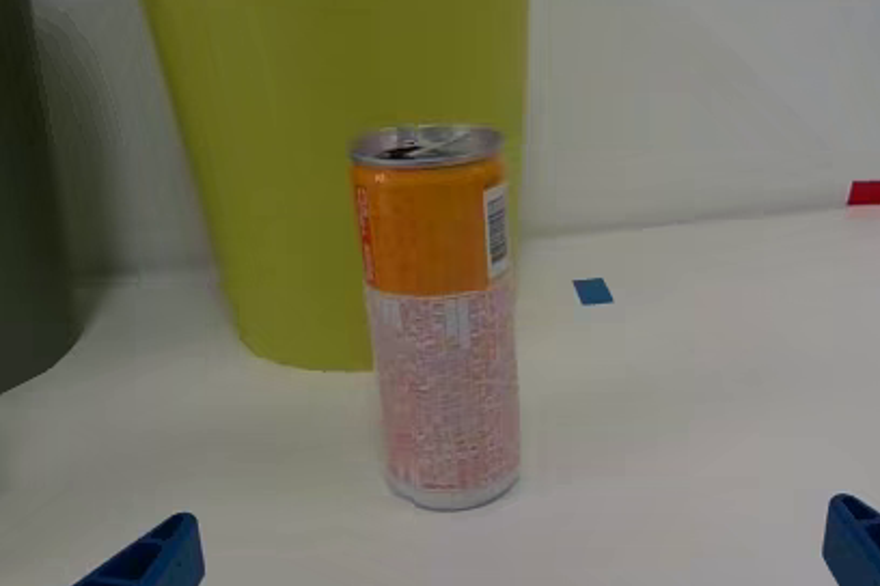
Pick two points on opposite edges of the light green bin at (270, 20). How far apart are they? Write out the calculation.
True size ≈ 16.1 cm
Edges: (177, 110), (523, 110)
Size in the image = 523 − 177 = 346 px
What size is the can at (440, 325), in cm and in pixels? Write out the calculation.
True size ≈ 13.9 cm
Edges: (426, 126), (453, 509)
Size in the image = √((453 − 426)² + (509 − 126)²) = 384 px
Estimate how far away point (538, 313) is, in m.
0.472
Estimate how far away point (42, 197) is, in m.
0.426
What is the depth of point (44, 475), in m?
0.345
